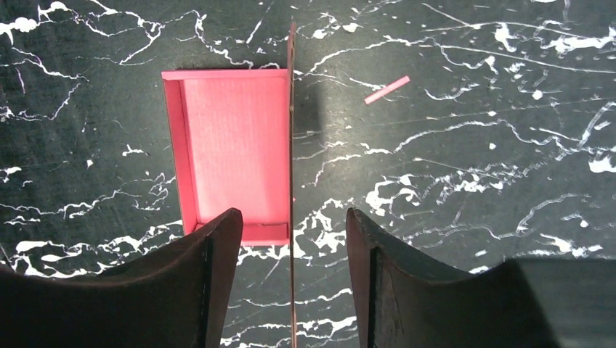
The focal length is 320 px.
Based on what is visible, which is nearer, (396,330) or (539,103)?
(396,330)

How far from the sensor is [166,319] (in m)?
0.069

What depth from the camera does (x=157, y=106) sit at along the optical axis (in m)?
0.227

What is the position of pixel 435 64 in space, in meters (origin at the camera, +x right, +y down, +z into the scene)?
(0.092, -0.082, 0.227)

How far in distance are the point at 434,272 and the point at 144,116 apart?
0.228 m

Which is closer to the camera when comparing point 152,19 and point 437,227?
point 152,19

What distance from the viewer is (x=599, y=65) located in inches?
9.18

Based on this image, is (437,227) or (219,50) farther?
(437,227)

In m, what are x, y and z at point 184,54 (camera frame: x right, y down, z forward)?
(-0.086, -0.085, 0.216)

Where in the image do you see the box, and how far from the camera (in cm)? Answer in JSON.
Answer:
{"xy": [232, 145], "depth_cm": 23.8}

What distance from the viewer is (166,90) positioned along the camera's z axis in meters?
0.204

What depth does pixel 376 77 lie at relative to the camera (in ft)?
0.748

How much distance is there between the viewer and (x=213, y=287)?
103mm

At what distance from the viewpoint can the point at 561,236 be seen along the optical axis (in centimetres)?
28.6

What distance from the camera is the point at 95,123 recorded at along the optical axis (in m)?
0.229

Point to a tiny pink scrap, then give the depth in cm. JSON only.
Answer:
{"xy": [387, 89], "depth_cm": 23.1}

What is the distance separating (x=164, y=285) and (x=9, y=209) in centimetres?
27.5

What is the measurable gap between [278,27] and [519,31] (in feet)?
0.559

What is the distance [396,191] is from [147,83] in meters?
0.207
